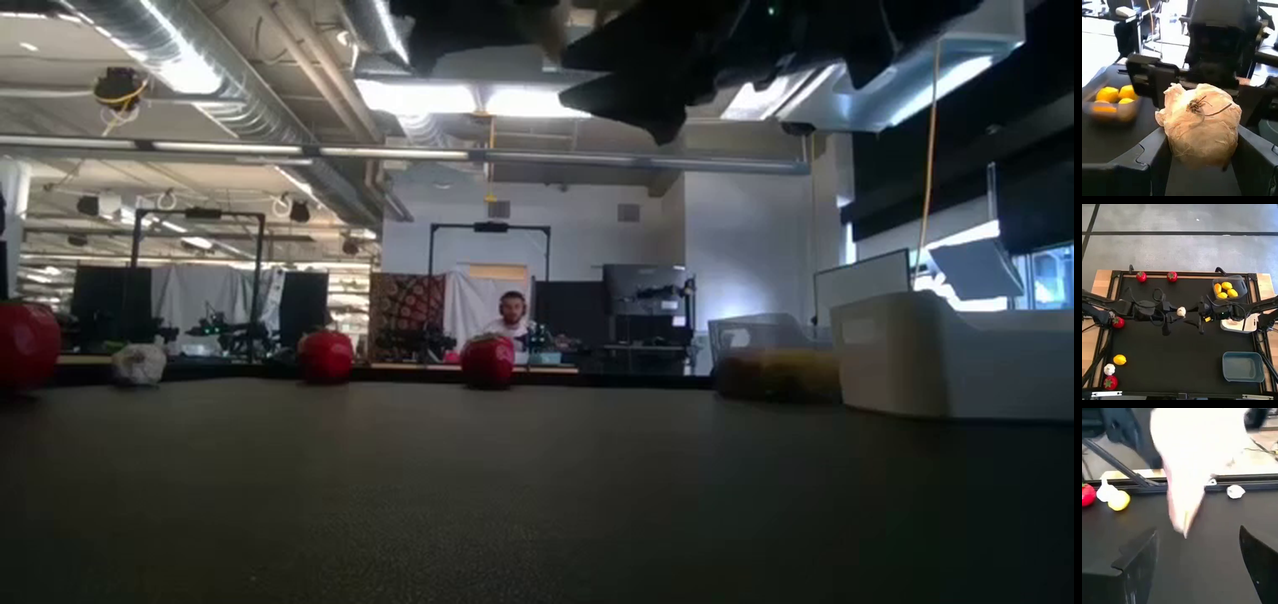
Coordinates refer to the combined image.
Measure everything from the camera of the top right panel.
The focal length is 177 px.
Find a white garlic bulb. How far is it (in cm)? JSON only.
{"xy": [1200, 122], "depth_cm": 8.5}
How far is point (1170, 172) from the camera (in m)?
0.364
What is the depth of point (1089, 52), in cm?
271.0
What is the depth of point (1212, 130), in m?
0.085
